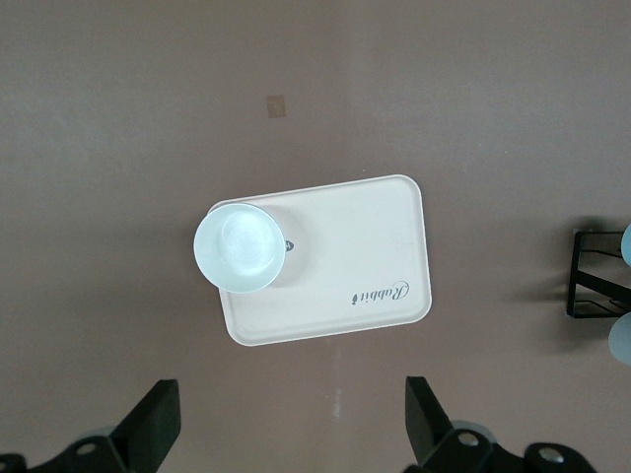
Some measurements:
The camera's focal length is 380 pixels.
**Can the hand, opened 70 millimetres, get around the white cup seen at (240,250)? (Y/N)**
N

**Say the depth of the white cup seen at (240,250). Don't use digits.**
five hundred forty millimetres

